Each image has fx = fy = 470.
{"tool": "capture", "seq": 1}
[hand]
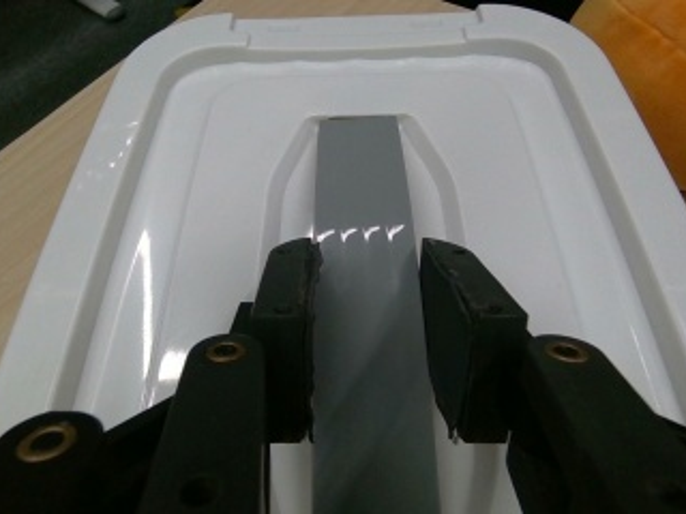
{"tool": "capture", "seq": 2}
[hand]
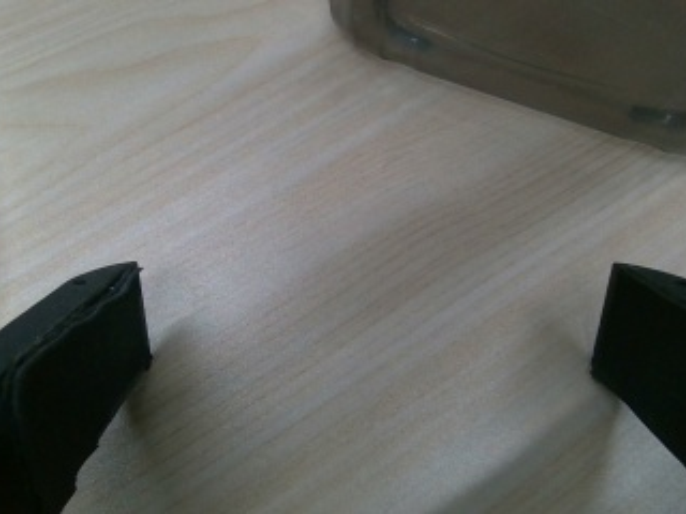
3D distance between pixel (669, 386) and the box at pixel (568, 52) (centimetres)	10.7
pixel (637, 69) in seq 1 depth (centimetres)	24.8
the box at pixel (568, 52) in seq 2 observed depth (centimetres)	14.0
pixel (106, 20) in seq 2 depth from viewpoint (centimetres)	14.4
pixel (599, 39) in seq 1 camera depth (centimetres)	26.6
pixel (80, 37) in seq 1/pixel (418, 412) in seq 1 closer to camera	pixel (418, 412) in seq 1
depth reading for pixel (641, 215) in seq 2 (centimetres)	11.6
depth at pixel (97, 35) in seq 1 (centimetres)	146.0
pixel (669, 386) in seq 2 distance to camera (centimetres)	7.1
